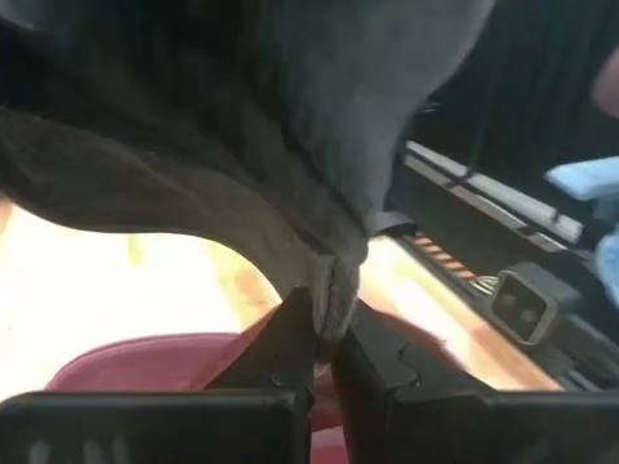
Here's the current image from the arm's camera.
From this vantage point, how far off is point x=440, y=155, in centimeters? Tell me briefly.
Relative to the camera, point x=440, y=155 sits at a depth of 262.4cm.
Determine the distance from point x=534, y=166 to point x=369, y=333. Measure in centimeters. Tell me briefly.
The vector from point x=534, y=166 to point x=369, y=333 has a length of 230.1cm.
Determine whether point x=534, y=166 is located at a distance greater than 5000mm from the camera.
No.
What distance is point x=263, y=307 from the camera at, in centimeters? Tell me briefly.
Measured from the camera, point x=263, y=307 is 34.5cm away.
